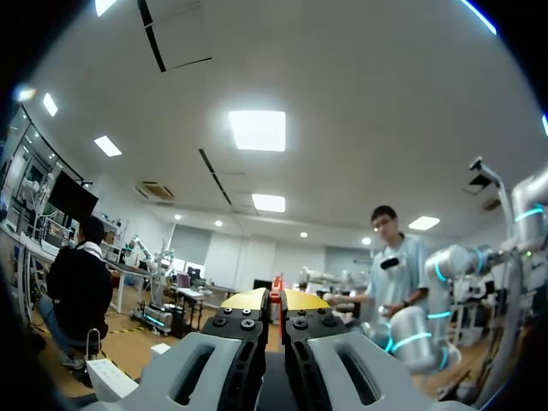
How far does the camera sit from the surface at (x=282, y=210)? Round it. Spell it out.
three hundred sixty-eight centimetres

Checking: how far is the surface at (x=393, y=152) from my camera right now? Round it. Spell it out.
one hundred eighty-one centimetres

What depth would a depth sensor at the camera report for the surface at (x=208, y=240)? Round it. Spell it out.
five hundred sixteen centimetres

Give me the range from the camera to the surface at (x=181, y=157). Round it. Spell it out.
two hundred forty-four centimetres

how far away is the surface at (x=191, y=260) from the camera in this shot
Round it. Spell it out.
four hundred ninety centimetres

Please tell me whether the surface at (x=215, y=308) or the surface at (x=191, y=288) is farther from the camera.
the surface at (x=215, y=308)

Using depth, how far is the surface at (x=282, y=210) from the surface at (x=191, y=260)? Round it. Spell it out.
three hundred thirty-three centimetres

